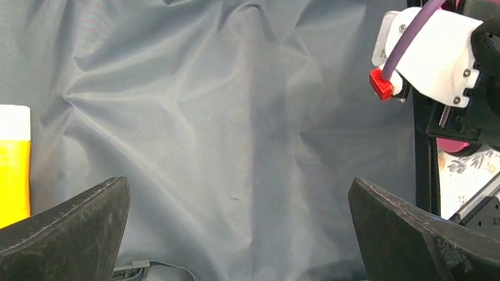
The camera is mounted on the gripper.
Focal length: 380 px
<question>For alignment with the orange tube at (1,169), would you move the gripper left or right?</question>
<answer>Left, judging by the image.</answer>
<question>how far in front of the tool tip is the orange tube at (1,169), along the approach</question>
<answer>82 mm ahead.</answer>
